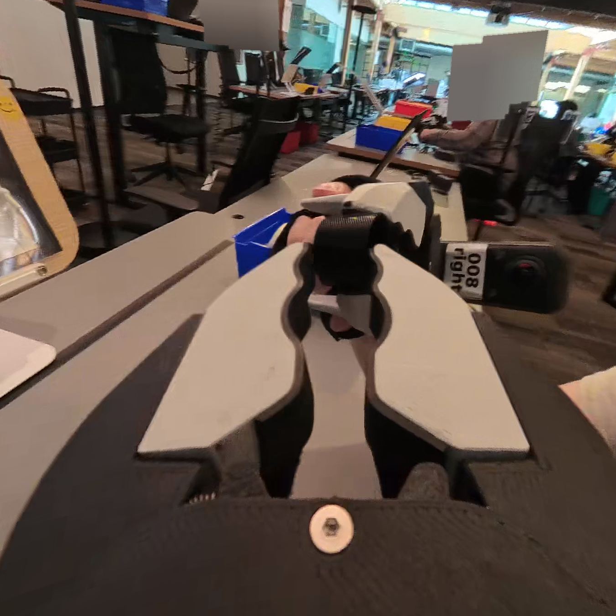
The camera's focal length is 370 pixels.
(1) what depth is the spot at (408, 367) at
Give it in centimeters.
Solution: 7.9 cm
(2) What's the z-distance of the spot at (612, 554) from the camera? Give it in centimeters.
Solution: 5.0 cm
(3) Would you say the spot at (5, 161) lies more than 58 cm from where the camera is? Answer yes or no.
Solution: no
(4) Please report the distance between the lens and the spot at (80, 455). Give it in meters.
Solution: 0.068 m
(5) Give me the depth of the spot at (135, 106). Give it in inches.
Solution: 103.9 in
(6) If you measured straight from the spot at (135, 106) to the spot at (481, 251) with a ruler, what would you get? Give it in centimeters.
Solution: 308.8 cm
